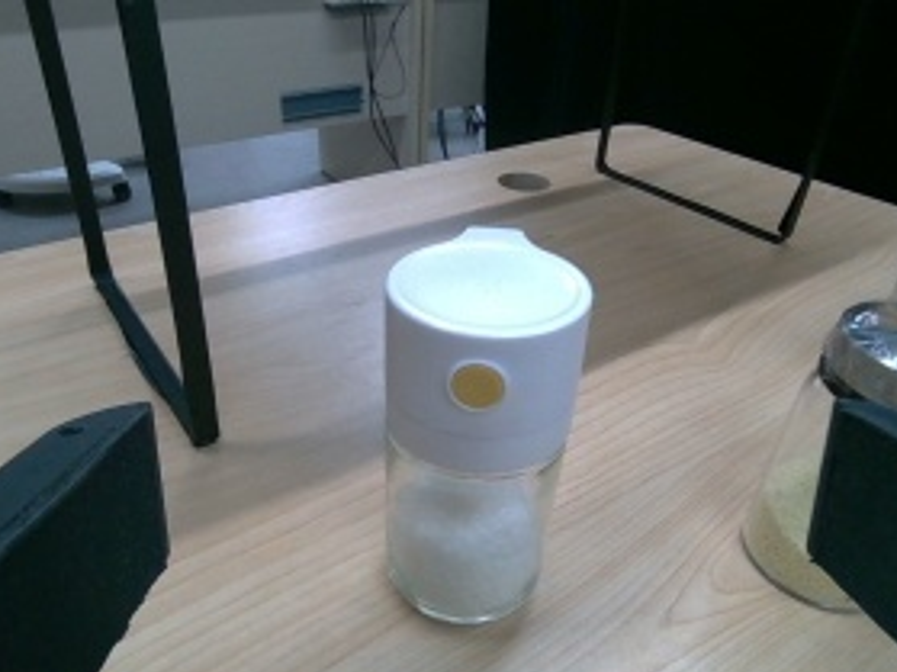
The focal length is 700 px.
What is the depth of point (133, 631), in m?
0.298
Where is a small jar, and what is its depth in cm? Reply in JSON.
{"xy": [490, 297], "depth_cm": 22.7}
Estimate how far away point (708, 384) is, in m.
0.458
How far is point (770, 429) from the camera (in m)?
0.419
